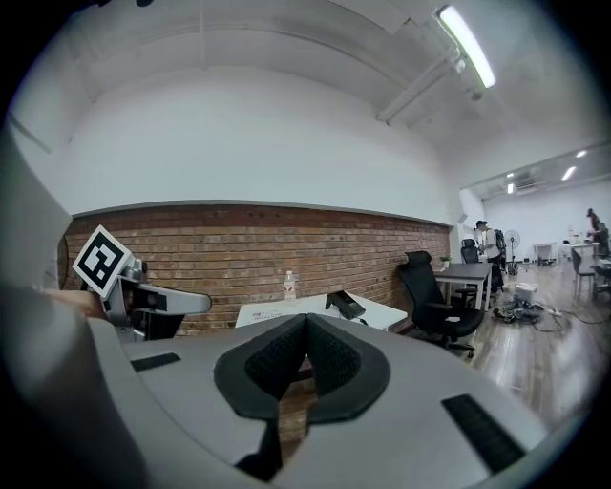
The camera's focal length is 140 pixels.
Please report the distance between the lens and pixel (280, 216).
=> 106.1 cm.
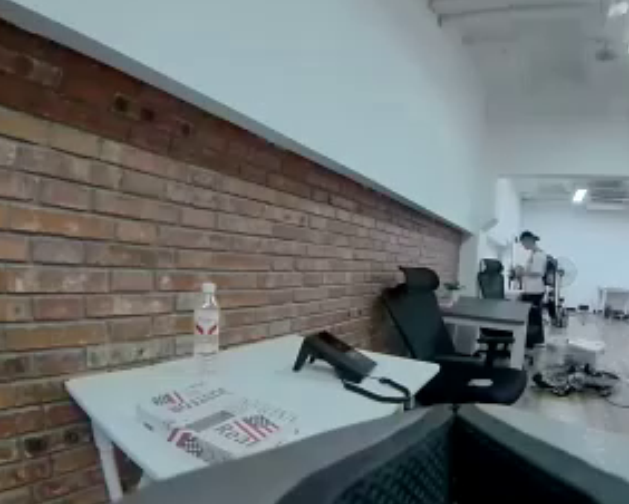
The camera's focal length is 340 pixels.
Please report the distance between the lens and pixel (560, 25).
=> 187.8 cm.
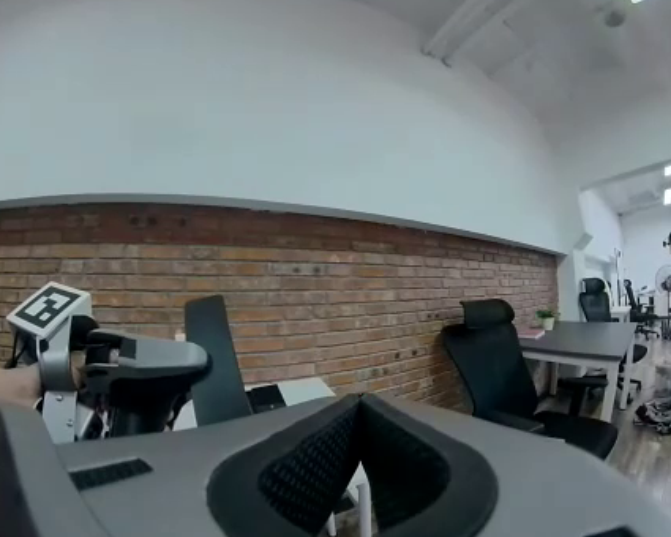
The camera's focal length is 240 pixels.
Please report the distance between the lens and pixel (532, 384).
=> 97.0 cm.
